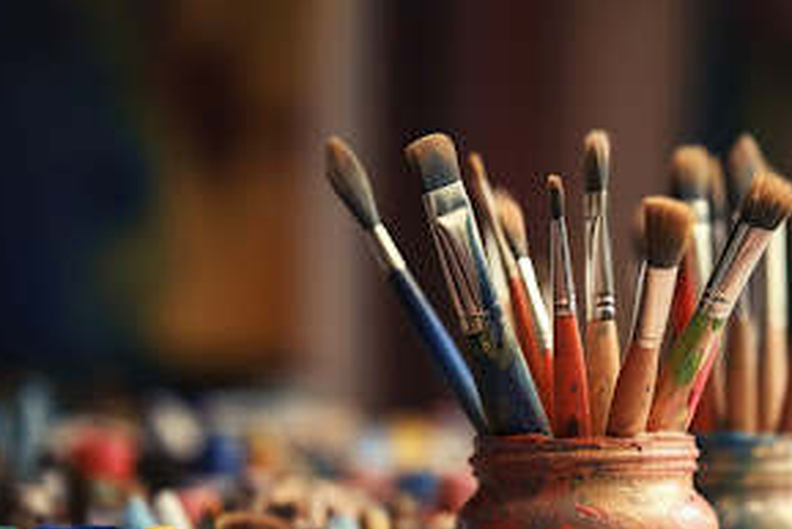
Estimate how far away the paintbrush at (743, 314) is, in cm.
107.7
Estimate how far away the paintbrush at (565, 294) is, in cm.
99.1
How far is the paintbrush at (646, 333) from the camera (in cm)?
98.3
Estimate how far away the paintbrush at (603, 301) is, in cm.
101.4
